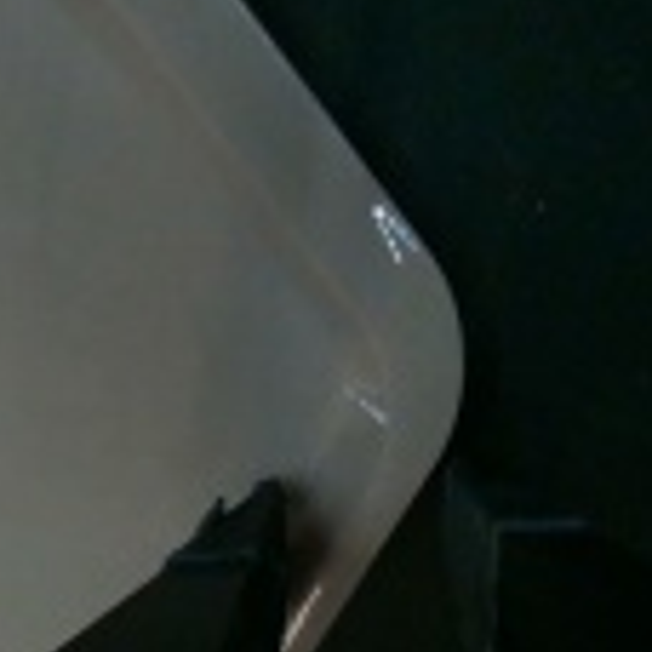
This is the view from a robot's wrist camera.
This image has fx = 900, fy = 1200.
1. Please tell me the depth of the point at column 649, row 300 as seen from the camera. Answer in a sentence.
The point at column 649, row 300 appears at a camera distance of 14.1 cm.
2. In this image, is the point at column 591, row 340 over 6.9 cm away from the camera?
yep
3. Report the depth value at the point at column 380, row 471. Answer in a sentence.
In camera coordinates, the point at column 380, row 471 has a depth of 14.4 cm.
